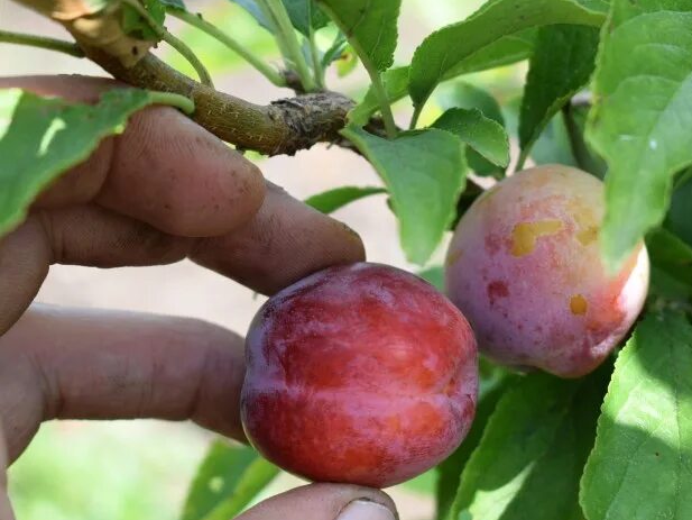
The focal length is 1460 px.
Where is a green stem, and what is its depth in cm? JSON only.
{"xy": [229, 44], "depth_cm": 28.5}
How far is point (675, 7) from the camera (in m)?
0.243
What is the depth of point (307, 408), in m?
0.267
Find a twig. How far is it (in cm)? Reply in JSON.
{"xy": [240, 112], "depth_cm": 26.0}
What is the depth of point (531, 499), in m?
0.284
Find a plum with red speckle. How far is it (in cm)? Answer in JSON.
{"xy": [358, 377], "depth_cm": 26.6}
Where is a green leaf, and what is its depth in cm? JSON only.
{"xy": [488, 34], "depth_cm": 25.4}
